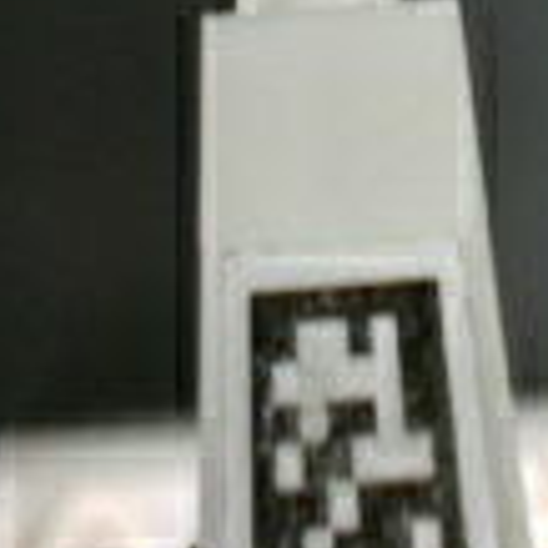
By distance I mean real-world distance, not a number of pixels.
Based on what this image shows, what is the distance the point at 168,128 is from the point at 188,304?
0.104 feet

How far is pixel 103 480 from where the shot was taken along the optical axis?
24.7cm

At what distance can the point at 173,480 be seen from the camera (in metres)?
0.25

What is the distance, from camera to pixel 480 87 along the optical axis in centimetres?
25.7

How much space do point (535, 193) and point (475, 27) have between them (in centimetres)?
3.7

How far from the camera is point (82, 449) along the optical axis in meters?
0.25

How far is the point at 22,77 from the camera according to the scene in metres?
0.24

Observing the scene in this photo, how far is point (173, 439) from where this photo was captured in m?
0.25

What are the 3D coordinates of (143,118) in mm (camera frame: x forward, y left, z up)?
(248, 41, 27)

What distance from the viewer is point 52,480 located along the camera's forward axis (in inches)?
9.66

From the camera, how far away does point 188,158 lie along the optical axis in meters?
0.25

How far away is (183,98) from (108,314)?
1.74 inches

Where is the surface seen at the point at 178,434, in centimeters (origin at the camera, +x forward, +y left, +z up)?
(24.9, 3.0, -2.8)

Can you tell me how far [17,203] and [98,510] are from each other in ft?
0.19

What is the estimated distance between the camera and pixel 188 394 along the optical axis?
25.0cm

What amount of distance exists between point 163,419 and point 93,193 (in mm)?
45

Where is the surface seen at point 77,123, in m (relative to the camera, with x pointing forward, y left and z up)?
(0.247, 0.060, 0.026)
